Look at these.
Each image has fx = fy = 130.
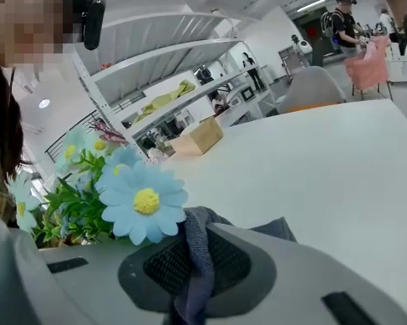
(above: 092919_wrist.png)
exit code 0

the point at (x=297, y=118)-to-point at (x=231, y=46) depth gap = 116.8 cm.
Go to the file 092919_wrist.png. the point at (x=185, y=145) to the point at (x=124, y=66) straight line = 75.1 cm.
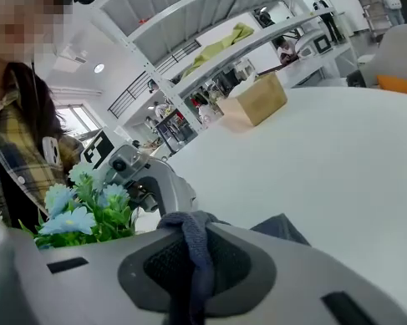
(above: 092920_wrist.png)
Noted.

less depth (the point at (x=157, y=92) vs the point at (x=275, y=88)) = The point at (x=275, y=88).
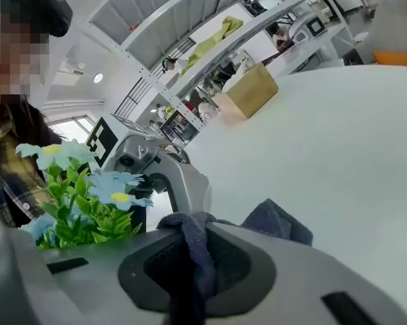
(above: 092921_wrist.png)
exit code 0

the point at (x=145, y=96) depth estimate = 636.7 cm.
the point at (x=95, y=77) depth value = 437.8 cm.
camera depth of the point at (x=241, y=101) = 26.9 cm.
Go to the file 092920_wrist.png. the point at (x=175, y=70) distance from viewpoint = 592.1 cm.
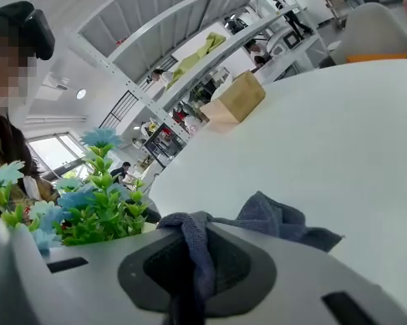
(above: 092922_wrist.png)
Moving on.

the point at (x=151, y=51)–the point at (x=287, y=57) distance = 120.5 cm.
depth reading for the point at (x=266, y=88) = 33.9 cm.
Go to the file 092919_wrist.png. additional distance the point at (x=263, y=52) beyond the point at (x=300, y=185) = 360.4 cm.
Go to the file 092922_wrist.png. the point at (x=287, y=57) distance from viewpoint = 84.2 cm.
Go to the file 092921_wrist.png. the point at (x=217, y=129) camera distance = 42.5 cm.
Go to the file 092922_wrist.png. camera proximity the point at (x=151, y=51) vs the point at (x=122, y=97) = The point at (x=151, y=51).
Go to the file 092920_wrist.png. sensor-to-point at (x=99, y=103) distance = 570.9 cm.
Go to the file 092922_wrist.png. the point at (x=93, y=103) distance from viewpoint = 523.8 cm.
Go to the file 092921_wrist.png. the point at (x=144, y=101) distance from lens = 645.8 cm.
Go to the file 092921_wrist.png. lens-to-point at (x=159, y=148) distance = 16.2 cm.
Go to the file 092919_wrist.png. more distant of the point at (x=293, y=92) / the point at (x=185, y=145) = The point at (x=293, y=92).
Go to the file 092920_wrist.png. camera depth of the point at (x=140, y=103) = 643.3 cm.
